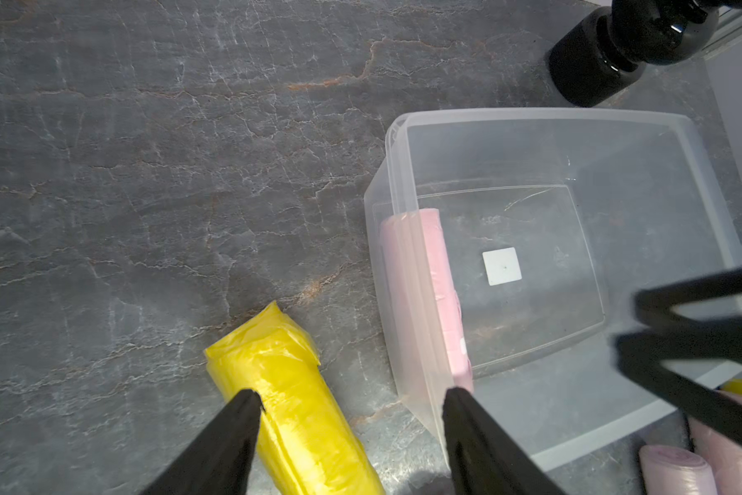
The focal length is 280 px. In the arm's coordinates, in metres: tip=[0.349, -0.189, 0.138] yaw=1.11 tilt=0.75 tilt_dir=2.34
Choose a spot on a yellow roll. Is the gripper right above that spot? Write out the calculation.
Yellow roll: at (290, 387)
Going straight down, the gripper lands at: (306, 363)
Gap right in the image: about -0.010 m
Gap up in the image: about -0.011 m
Image right, in the arm's axes = (cos(yaw), sin(yaw)) = (cos(1.11), sin(1.11)) = (0.445, 0.896)
Image up, in the arm's axes = (-sin(yaw), cos(yaw)) = (-0.896, 0.445)
Move = gap right * image right + gap up * image up = -0.010 * (0.445, 0.896) + (-0.011) * (-0.896, 0.445) = (0.005, -0.014) m
Target = tip + move = (0.349, -0.189) + (0.005, -0.014) = (0.354, -0.203) m
Length of the move = sqrt(0.005^2 + (-0.014)^2) = 0.015 m
Lined up (within 0.02 m)? 0.015 < 0.02, so yes
